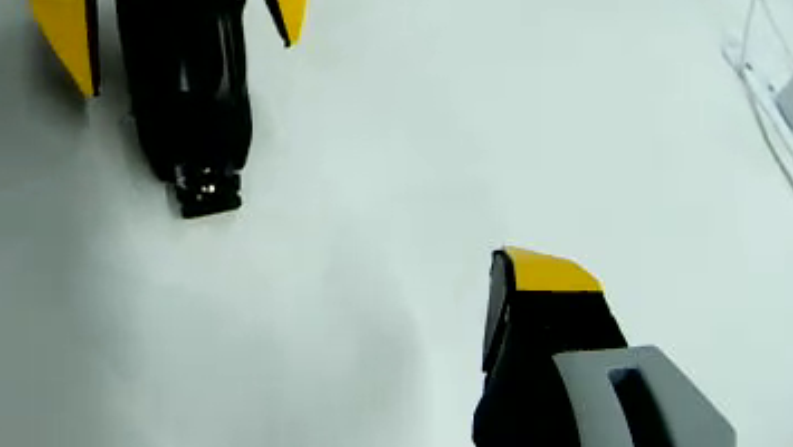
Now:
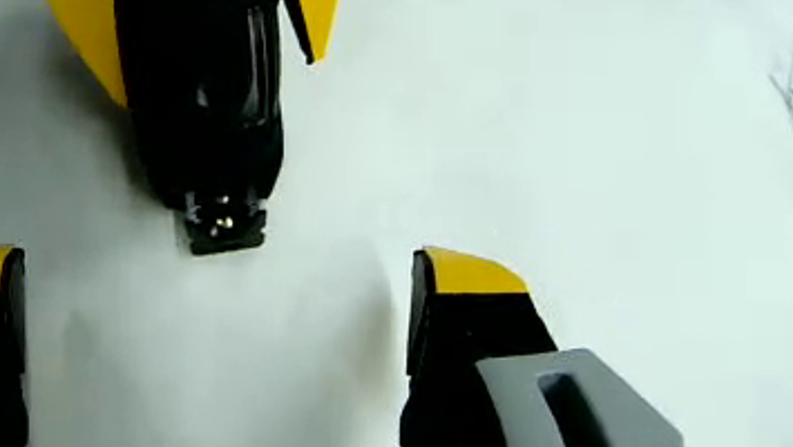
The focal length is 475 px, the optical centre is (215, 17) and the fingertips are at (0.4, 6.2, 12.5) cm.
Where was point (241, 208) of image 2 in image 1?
[221, 177]
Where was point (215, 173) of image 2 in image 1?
[200, 146]
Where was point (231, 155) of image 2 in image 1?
[211, 129]
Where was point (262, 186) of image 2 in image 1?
[237, 159]
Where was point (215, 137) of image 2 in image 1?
[197, 115]
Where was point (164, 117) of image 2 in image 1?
[153, 101]
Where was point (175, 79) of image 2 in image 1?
[161, 70]
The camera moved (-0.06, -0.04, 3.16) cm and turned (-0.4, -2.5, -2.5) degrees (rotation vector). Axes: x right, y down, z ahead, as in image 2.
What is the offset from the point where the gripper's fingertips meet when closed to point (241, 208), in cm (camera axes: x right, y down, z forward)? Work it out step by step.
In image 1: (221, 177)
Lens distortion: too large to triangulate
Depth by eye ~ 14.2 cm
Right of the camera ~ 0.8 cm
Down from the camera ~ 6.0 cm
From the fingertips = (right, down, depth) - fingertips = (0.8, 6.0, 14.2) - (0.4, 6.2, 12.5) = (0.4, -0.2, 1.7) cm
Is that point where the fingertips would close? no
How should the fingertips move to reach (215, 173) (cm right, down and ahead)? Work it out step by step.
In image 1: (200, 146)
Lens distortion: small
Corrected for the turn = (200, 146) rotated by (0.4, 2.5, 2.5) degrees = (215, 142)
Parallax in y = 142 - 173 = -31 px
Pixels from centre = 142 - 17 = 125 px
Depth = (focal length * move down - pixels from centre * move ahead) / parallax = (475 * (-0.04) - 125 * 3.16) / (-31) = (-19 - 395) / (-31) = -414 / (-31) = 13.4 cm
Right of the camera = (x - centre x) * depth / focal length = (215 - 215) * 13.4 / 475 = 0.0 cm
Down from the camera = (y - centre y) * depth / focal length = (173 - 17) * 13.4 / 475 = 4.4 cm
From the fingertips = (right, down, depth) - fingertips = (0.0, 4.4, 13.4) - (0.4, 6.2, 12.5) = (-0.4, -1.8, 0.9) cm
Is that point where the fingertips would close? maybe
